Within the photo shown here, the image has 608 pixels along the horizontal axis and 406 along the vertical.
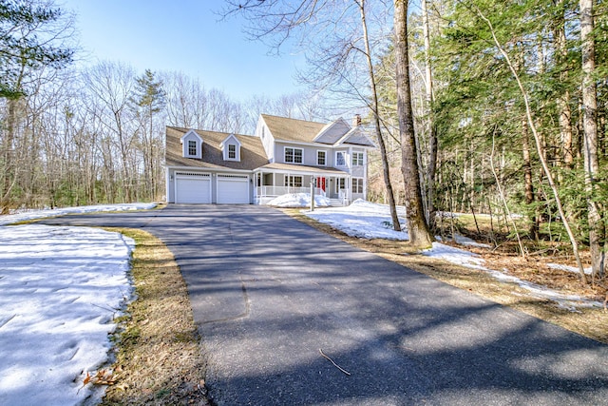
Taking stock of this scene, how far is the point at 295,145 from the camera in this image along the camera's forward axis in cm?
2038

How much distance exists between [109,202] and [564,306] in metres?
29.0

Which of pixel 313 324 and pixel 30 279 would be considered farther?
pixel 30 279

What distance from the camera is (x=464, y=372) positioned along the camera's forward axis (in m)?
1.91

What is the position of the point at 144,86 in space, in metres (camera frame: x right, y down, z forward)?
(-15.16, -11.13, 24.20)

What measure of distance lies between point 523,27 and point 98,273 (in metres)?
8.49

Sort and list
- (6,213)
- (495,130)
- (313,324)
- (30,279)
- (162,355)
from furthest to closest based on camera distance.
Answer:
(6,213)
(495,130)
(30,279)
(313,324)
(162,355)

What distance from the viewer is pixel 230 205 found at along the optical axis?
16344 millimetres

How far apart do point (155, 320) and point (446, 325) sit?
9.59 ft

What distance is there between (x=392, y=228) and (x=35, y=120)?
73.8ft

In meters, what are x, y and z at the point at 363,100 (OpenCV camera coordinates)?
(1.99, -3.44, 8.51)

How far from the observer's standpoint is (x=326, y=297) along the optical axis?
10.5 ft

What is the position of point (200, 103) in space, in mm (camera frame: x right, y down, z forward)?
(-11459, -11090, 28250)

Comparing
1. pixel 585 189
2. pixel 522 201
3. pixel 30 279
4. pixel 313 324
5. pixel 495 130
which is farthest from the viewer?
pixel 522 201

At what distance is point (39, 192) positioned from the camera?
1688 cm

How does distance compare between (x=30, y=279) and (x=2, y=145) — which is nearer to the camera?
(x=30, y=279)

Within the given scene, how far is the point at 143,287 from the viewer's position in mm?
3279

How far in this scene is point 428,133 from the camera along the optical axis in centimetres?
813

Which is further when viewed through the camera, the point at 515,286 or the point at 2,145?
the point at 2,145

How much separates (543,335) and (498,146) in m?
5.35

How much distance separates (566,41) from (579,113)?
1.38 meters

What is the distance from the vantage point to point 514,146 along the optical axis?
652 cm

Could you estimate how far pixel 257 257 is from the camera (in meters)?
4.86
